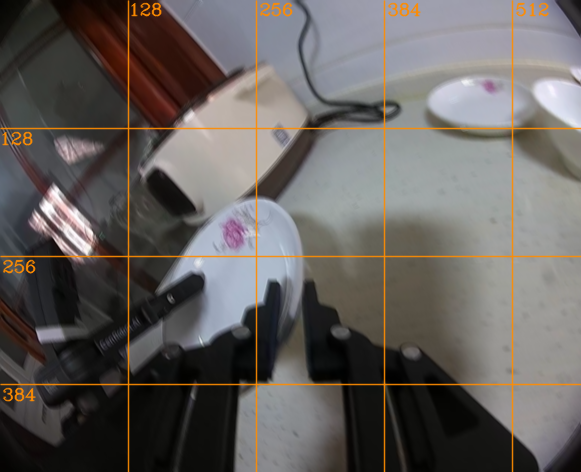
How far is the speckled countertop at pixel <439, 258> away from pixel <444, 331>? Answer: 5.2 centimetres
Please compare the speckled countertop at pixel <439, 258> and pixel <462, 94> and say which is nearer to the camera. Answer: The speckled countertop at pixel <439, 258>
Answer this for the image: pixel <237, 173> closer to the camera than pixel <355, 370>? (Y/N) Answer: N
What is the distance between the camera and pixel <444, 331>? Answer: 10.5 centimetres
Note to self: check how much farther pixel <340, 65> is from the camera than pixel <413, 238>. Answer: 15.3 centimetres
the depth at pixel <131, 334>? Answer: 10.8 centimetres
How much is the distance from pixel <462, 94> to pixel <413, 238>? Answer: 23.3 centimetres
